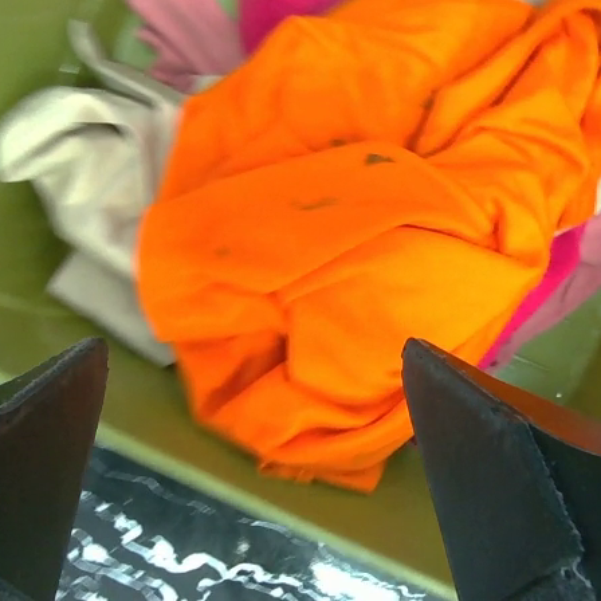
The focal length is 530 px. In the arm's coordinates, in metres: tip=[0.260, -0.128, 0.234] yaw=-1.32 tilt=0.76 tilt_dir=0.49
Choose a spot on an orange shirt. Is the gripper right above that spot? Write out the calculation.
Orange shirt: pixel (360, 212)
Where the gripper would land: (290, 311)
Gap right in the picture ≈ 0.028 m
Gap up in the picture ≈ 0.039 m
Picture right, in the arm's axes = (cos(yaw), sin(yaw)) = (cos(-1.32), sin(-1.32)) = (0.248, -0.969)
Picture up, in the arm's axes = (-sin(yaw), cos(yaw)) = (0.969, 0.248)
Move = gap right * picture right + gap up * picture up = 0.028 * (0.248, -0.969) + 0.039 * (0.969, 0.248) = (0.045, -0.017) m
Goal = tip + move = (0.260, -0.128) + (0.045, -0.017) = (0.305, -0.145) m
Length of the move = sqrt(0.045^2 + (-0.017)^2) = 0.048 m
Lined up (within 0.02 m)? 0.048 >= 0.02, so no
